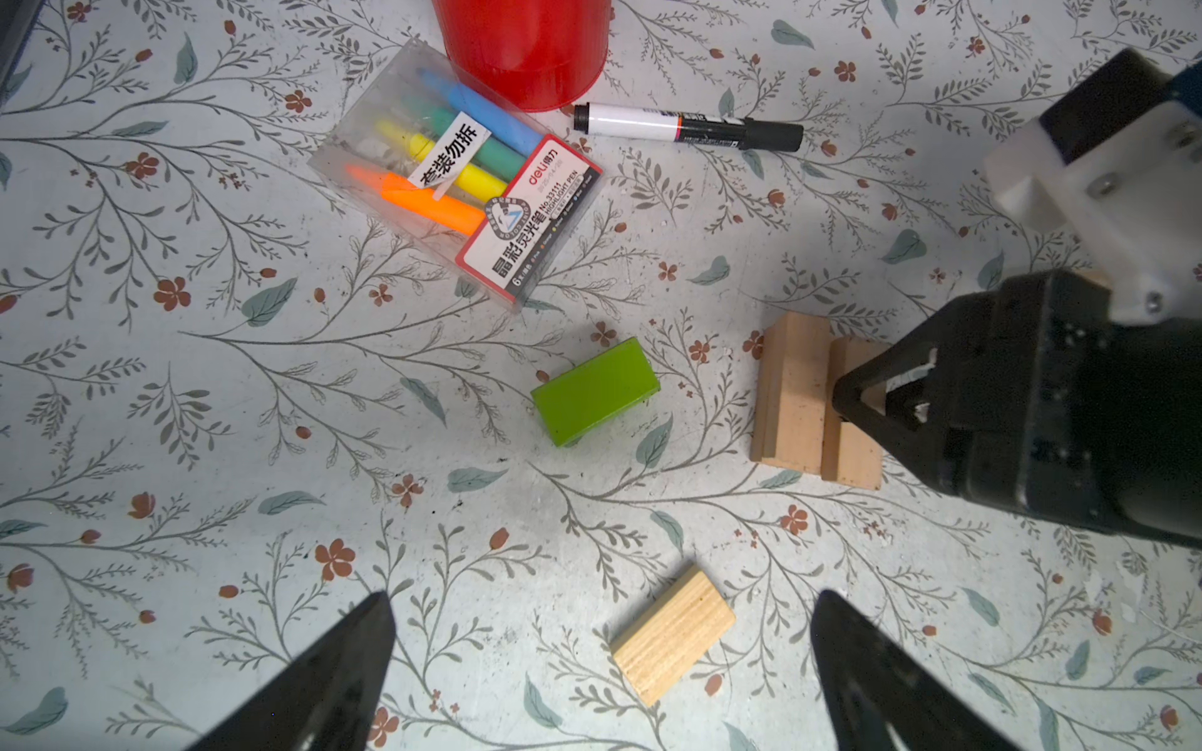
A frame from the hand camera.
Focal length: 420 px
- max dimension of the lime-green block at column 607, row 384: 6.0 centimetres
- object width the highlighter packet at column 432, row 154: 9.8 centimetres
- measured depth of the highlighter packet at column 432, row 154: 23.9 centimetres
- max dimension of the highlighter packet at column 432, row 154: 14.0 centimetres
